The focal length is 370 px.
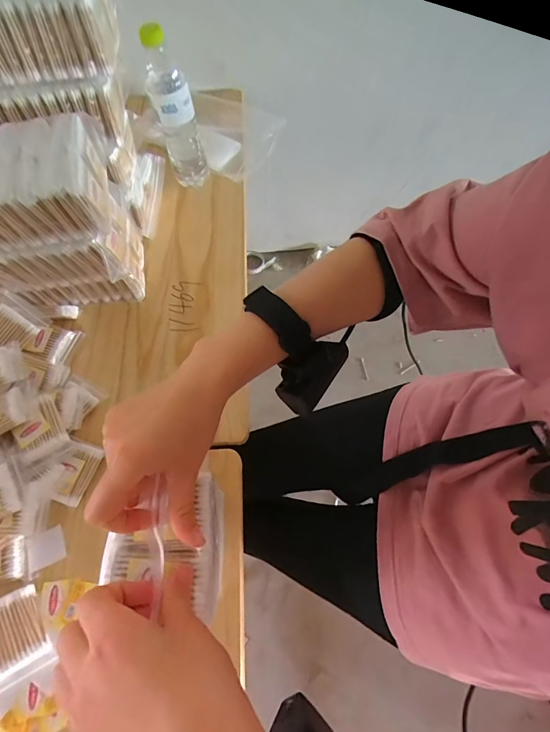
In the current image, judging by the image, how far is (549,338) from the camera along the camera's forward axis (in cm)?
27.7

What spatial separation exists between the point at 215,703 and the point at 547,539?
29.1 cm

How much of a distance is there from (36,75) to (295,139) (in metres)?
0.622

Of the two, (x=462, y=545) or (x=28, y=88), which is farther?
(x=28, y=88)

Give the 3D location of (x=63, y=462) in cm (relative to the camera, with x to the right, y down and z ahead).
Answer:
(-27.1, 12.4, 47.6)

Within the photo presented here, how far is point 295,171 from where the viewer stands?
1.079 m

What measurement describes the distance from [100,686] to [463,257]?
346 millimetres

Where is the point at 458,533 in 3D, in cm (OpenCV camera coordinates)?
(18.2, 16.7, 36.9)

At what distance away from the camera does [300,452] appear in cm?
59.2

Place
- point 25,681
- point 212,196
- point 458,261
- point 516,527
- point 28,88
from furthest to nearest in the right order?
1. point 212,196
2. point 28,88
3. point 25,681
4. point 516,527
5. point 458,261

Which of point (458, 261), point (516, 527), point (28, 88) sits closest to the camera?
point (458, 261)

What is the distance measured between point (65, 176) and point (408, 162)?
957 millimetres

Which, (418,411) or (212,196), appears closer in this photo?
(418,411)

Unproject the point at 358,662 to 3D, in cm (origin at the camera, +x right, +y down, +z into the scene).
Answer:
(19.2, 68.0, 85.0)

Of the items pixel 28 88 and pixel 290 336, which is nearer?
pixel 290 336

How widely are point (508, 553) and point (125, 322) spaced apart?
580 millimetres

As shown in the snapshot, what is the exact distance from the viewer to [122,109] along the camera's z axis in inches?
22.25

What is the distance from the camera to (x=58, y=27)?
1.392ft

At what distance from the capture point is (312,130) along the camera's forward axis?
0.876 m

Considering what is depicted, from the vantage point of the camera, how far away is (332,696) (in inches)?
32.28

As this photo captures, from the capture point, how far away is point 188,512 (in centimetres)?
26.2

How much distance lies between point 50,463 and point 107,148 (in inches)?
17.02

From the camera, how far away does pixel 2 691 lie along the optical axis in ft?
1.243
